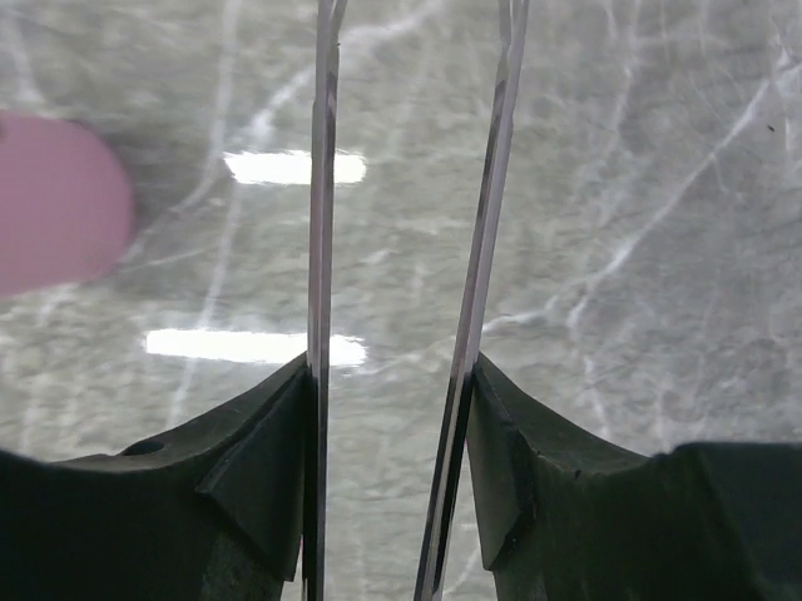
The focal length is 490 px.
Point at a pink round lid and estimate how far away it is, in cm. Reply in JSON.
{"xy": [65, 188], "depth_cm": 26.4}
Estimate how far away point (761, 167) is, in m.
0.26
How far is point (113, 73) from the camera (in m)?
0.30
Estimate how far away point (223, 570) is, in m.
0.07
